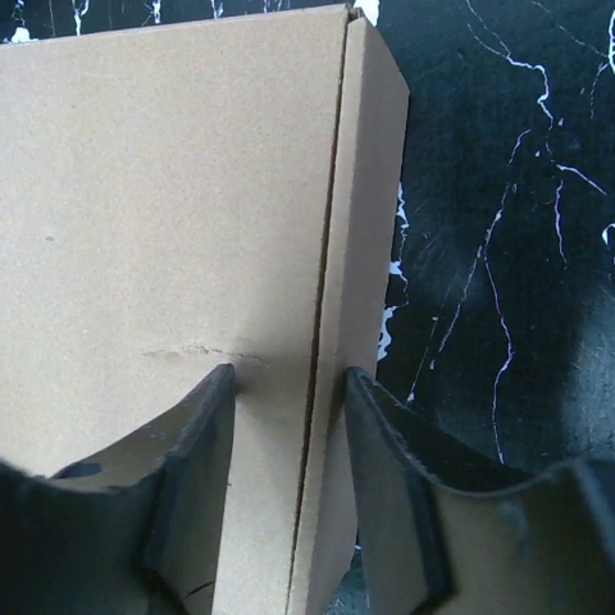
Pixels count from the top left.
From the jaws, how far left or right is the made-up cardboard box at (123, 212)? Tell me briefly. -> For the made-up cardboard box: 2.1 in left.
